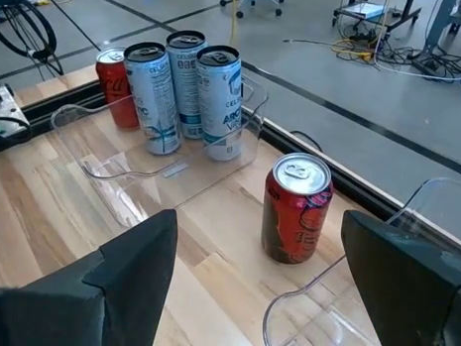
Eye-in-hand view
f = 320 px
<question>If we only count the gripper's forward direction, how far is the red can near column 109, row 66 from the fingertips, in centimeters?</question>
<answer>40.6 cm</answer>
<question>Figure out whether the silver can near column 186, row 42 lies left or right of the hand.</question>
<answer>left</answer>
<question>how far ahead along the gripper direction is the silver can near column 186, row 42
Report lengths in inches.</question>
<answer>14.4 in</answer>
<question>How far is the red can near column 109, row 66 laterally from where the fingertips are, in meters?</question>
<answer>left 0.191 m</answer>
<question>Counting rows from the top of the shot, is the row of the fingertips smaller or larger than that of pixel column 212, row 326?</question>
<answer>smaller</answer>
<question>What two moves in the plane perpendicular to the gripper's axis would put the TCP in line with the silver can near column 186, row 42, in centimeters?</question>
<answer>left 6.9 cm; up 6.3 cm</answer>
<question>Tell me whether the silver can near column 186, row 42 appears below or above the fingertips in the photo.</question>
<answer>above</answer>
